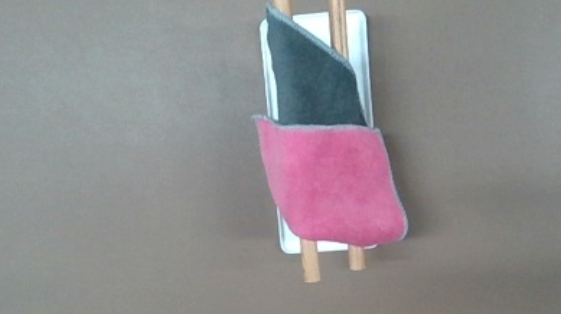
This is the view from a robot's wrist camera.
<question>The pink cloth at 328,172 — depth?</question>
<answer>About 46.7 cm.</answer>
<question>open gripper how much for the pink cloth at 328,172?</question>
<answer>About 11.5 cm.</answer>
